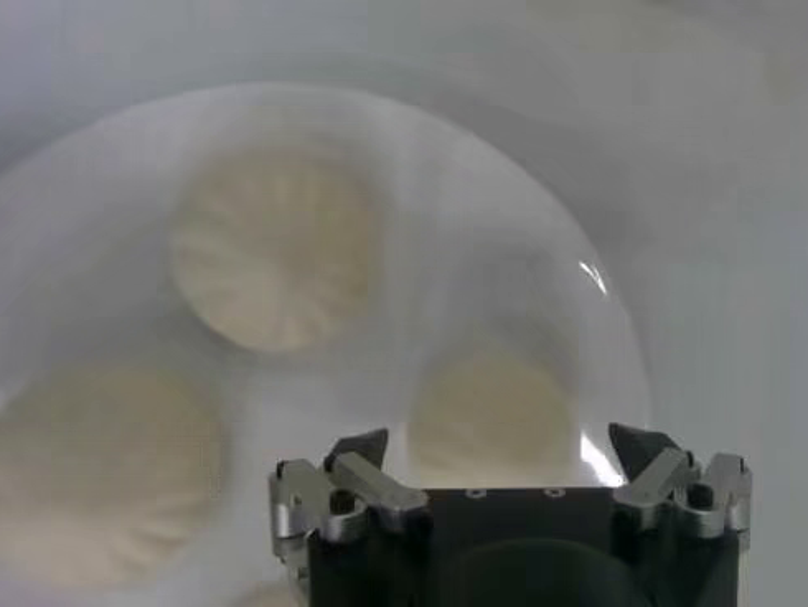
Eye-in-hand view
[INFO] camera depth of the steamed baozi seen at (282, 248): 22.9 centimeters
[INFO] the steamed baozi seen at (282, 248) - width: 8.4 centimeters
